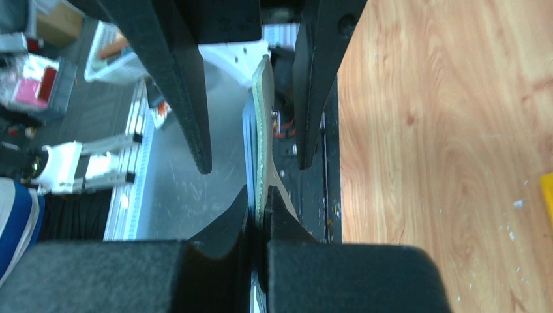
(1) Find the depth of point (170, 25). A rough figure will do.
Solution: Looks like 0.11 m.
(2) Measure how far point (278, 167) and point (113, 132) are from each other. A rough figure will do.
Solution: I'd say 2.41 m.
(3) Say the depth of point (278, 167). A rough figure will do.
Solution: The camera is 0.52 m from point (278, 167).
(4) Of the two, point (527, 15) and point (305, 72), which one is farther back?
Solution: Point (527, 15).
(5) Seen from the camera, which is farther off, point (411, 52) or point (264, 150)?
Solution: I think point (411, 52).
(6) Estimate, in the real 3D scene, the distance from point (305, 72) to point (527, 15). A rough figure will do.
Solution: My estimate is 0.48 m.
